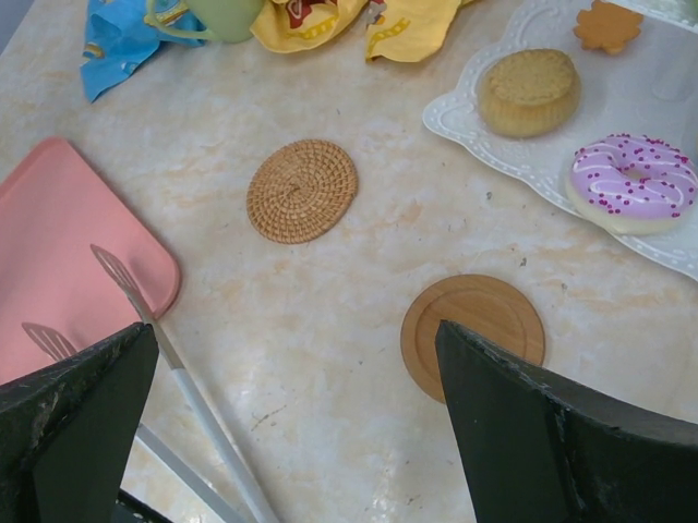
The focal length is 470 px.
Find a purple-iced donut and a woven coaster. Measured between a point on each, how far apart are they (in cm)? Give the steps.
Purple-iced donut: pixel (633, 177), depth ≈ 27.9 cm
Woven coaster: pixel (305, 180), depth ≈ 40.5 cm
Offset in the image plane ≈ 19.7 cm
Depth offset = 40.5 − 27.9 = 12.6 cm
Total distance = √(offset in the image plane² + depth offset²) = √(19.7² + 12.6²) = 23.4 cm
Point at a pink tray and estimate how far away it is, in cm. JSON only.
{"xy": [20, 272], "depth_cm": 49.9}
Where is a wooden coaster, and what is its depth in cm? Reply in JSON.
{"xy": [476, 300], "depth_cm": 31.6}
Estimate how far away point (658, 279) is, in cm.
28.7
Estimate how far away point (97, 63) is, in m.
0.581
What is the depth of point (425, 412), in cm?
30.8
